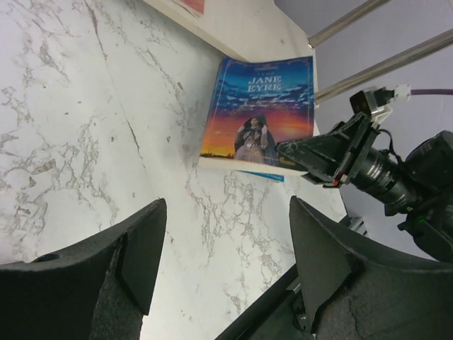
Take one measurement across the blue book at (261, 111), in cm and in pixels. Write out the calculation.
Actual size: about 14.8 cm
Opposite edges: (211, 103), (313, 121)
Size in pixels = sqrt((313 - 211)^2 + (121 - 103)^2) = 104 px
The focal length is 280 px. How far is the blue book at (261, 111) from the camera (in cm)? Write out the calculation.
Depth = focal length * actual size / size in pixels = 280 * 14.8 / 104 = 39.8 cm
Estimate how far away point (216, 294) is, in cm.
42.1
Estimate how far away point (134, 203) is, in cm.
36.6
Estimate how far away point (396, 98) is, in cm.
36.9
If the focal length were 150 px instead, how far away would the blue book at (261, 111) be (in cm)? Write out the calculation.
Depth = focal length * actual size / size in pixels = 150 * 14.8 / 104 = 21.3 cm
